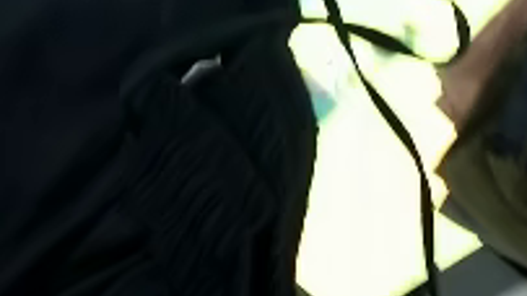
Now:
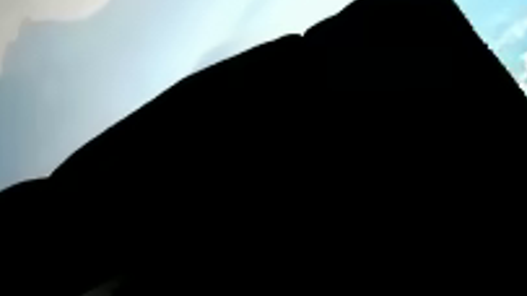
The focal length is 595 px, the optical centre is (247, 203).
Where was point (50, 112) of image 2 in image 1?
out of view
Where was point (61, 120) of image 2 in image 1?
out of view
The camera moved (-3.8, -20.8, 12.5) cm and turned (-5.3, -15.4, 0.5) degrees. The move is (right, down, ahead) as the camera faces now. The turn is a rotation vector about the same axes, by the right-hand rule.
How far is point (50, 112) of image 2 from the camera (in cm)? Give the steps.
Same point in image 1: out of view, so can't triangulate
Depth by eye ≈ 36.1 cm
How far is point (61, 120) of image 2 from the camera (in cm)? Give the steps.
Same point in image 1: out of view, so can't triangulate
Depth by eye ≈ 36.0 cm
